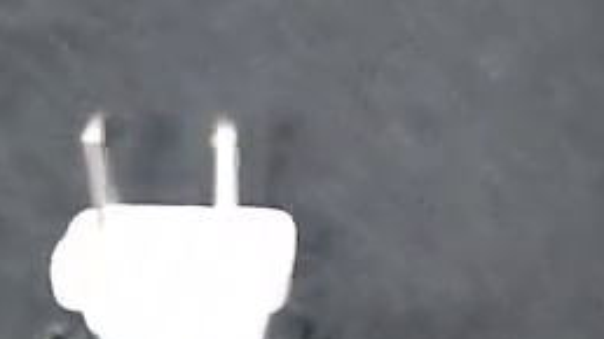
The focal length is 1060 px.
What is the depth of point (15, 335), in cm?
12.1
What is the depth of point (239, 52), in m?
0.112
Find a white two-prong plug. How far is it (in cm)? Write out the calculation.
Location: (179, 286)
Edges: (52, 277), (265, 331)
Apparent size = √((265 − 52)² + (331 − 277)²) = 220 px
True size ≈ 2.4 cm
Depth = focal length × true size / apparent size = 1060 × 2.4 / 220 = 11.6 cm
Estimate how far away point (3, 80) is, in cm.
11.0
